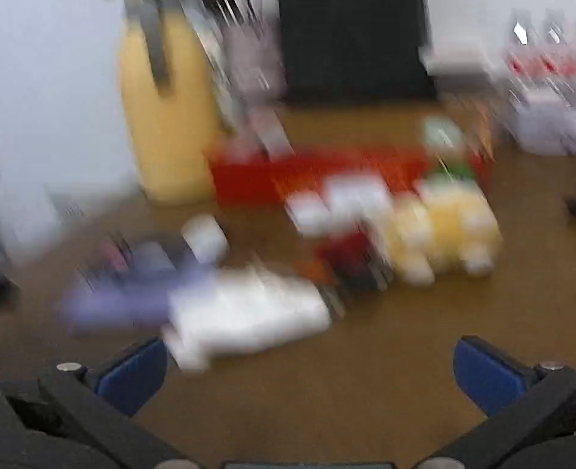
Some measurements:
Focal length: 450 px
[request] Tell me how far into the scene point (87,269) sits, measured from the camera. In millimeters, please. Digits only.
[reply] 465
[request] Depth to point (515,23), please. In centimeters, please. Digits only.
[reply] 64.2
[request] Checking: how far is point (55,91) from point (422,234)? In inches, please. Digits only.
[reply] 48.2
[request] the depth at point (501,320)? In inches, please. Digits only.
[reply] 11.8
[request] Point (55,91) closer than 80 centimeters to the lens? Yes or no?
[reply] No
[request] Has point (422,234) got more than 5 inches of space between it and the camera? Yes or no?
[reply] Yes
